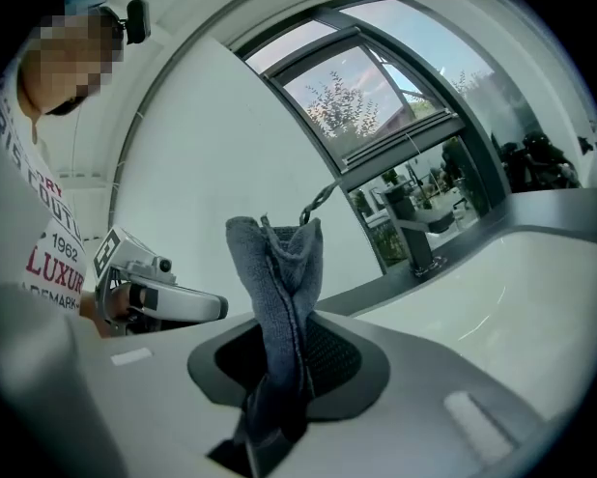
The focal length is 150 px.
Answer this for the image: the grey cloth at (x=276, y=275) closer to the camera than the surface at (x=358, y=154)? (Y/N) Y.
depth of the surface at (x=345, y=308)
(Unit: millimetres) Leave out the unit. 297
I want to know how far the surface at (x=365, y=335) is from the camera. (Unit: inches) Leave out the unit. 2.5
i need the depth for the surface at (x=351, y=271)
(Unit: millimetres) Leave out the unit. 380
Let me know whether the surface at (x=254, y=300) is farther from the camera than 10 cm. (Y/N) N.
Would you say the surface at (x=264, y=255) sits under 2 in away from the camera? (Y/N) N.
